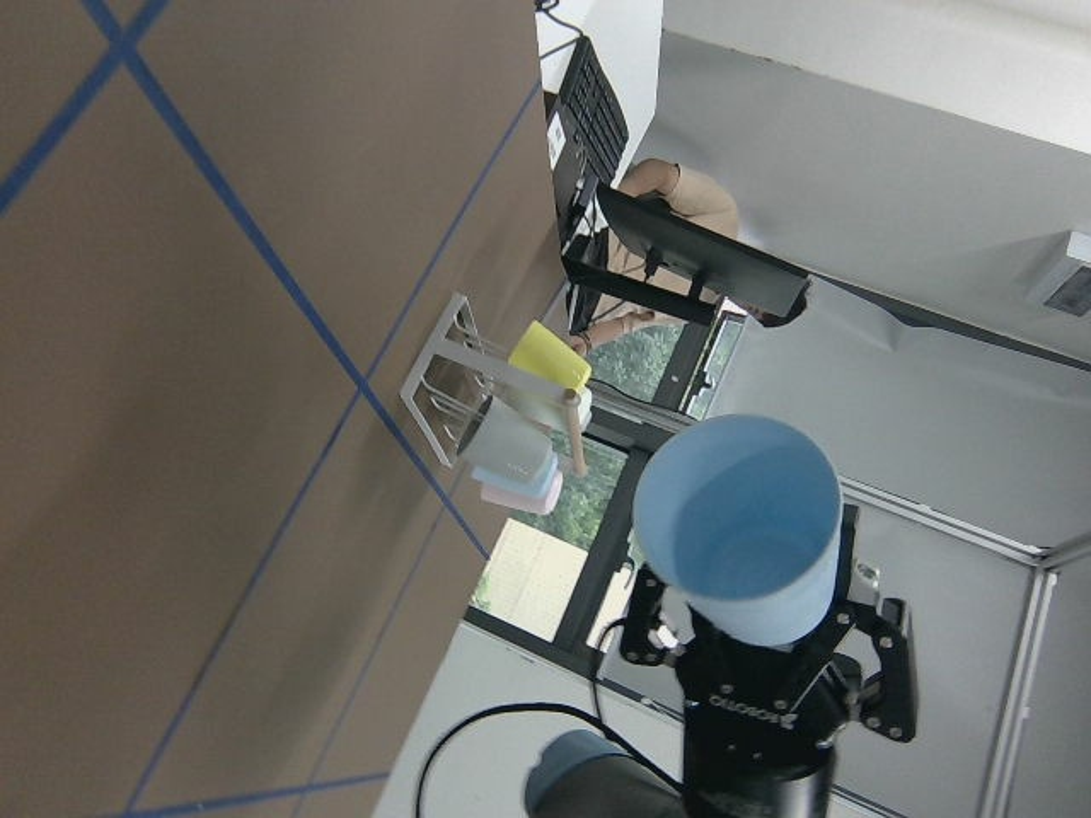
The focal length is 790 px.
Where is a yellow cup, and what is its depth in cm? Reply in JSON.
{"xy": [539, 353], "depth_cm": 84.9}
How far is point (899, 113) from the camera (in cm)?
228.2
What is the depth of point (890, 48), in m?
2.262
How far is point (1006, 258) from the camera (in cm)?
261.0
